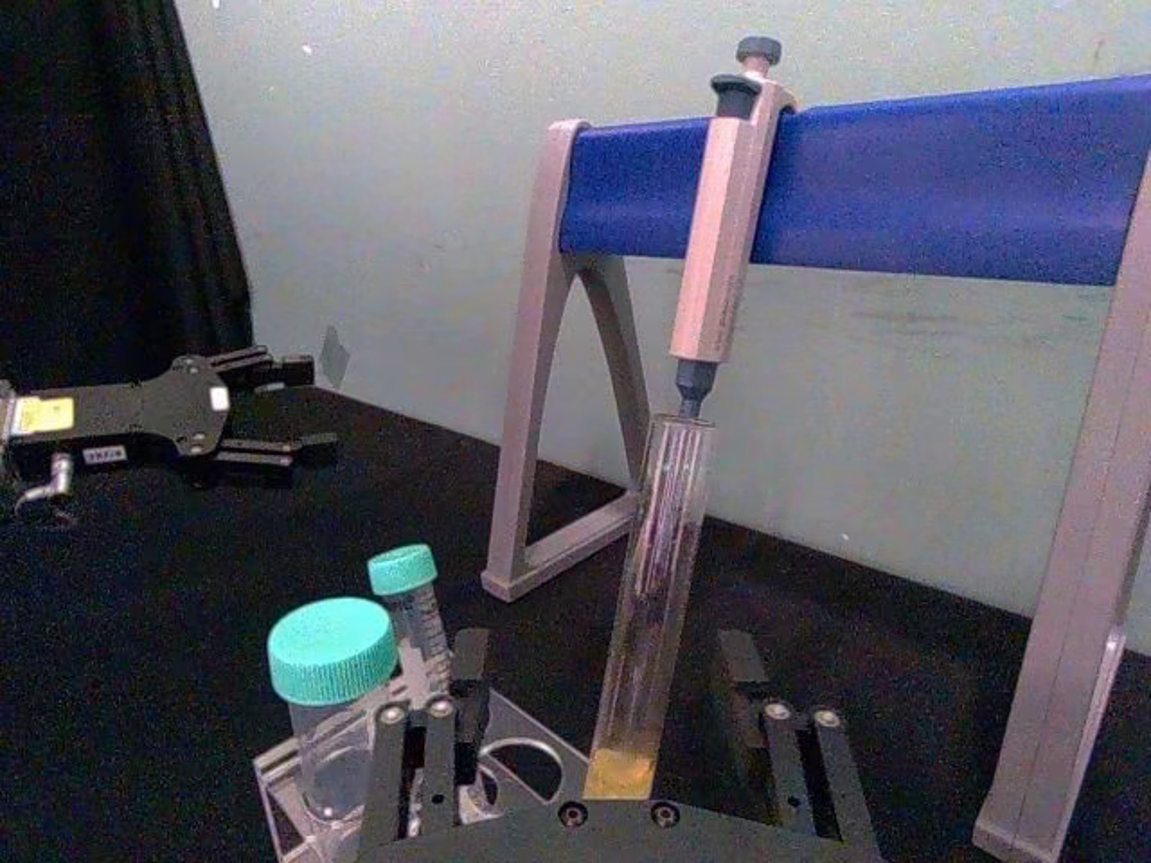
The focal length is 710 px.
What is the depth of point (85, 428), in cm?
34.4
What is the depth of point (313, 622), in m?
0.201
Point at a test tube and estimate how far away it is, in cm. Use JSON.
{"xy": [673, 498], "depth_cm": 17.3}
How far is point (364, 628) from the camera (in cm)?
19.9
